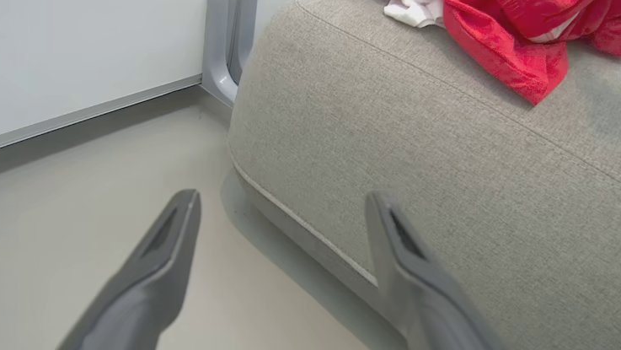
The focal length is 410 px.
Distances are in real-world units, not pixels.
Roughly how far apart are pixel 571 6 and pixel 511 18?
4.1cm

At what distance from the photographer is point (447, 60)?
1.198 ft

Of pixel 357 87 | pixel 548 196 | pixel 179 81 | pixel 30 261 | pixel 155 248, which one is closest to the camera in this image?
pixel 155 248

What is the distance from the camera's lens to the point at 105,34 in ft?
1.779

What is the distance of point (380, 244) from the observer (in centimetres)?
9.6

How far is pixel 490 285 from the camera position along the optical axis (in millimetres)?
361

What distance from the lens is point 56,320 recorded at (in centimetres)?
42.5

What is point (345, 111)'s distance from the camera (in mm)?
387

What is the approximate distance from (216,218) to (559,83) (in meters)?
0.444

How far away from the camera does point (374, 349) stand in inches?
20.15

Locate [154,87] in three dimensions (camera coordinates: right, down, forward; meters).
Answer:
(-0.259, -0.147, 0.663)

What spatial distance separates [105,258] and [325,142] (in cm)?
32.2

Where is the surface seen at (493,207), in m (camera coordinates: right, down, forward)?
(0.145, 0.026, 0.339)

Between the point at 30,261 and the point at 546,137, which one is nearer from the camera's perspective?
the point at 546,137

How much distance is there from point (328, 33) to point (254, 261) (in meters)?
0.317

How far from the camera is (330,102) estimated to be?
0.393 meters

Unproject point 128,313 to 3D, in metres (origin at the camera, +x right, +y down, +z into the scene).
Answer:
(-0.031, 0.024, 0.066)

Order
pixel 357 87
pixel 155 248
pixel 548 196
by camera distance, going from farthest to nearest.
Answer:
pixel 357 87 > pixel 548 196 > pixel 155 248

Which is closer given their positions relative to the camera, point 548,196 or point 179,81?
point 548,196

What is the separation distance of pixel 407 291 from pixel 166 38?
0.645 m

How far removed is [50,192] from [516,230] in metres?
0.571

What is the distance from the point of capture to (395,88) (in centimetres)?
36.7

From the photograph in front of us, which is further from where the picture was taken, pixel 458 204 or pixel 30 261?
pixel 30 261
